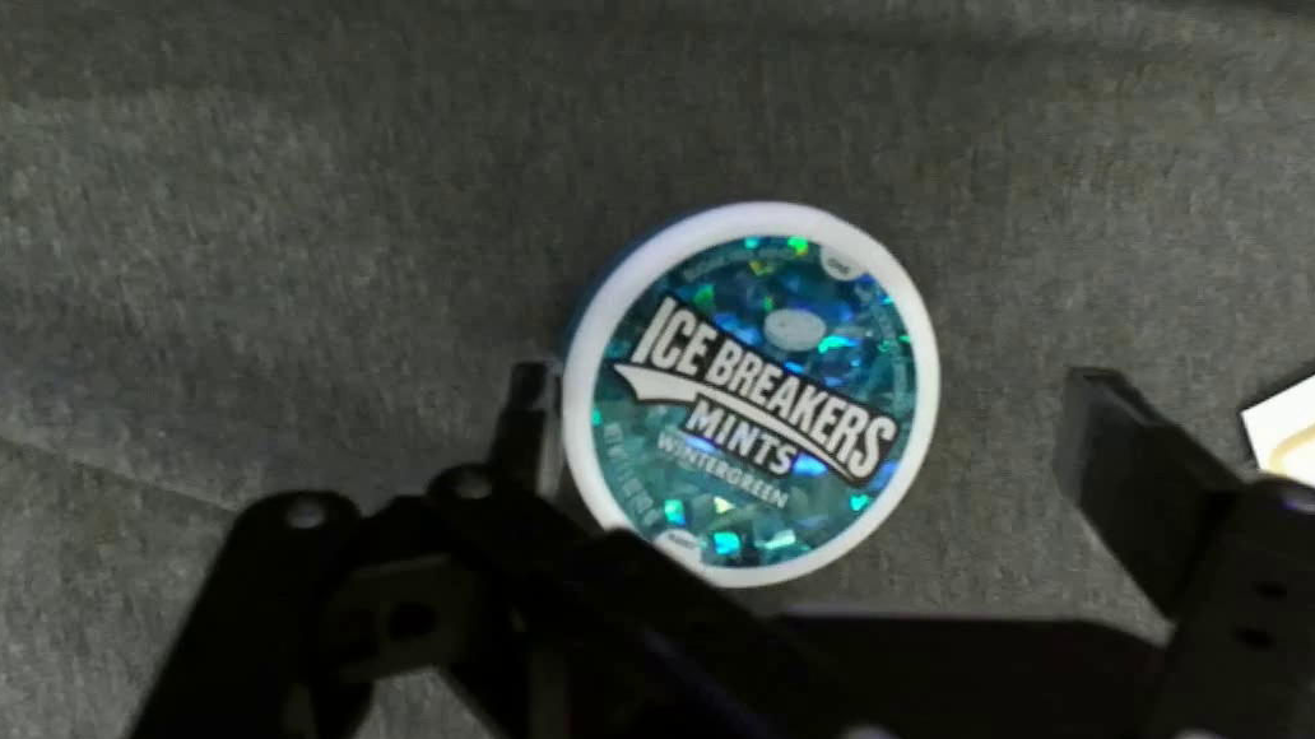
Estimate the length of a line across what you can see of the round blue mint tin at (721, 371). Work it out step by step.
Physical span ≈ 8.0 cm
Opposite edges: (589, 302), (915, 473)
Span in pixels = √((915 - 589)² + (473 - 302)²) = 368 px
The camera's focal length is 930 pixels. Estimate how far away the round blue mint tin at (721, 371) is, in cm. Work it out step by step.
Distance = focal length × physical span / span in pixels = 930 × 8.0 / 368 = 20.2 cm
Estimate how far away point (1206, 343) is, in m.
0.236
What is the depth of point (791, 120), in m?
0.205
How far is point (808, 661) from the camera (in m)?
0.079
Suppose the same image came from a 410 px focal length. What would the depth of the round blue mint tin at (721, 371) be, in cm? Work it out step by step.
Distance = focal length × physical span / span in pixels = 410 × 8.0 / 368 = 8.9 cm
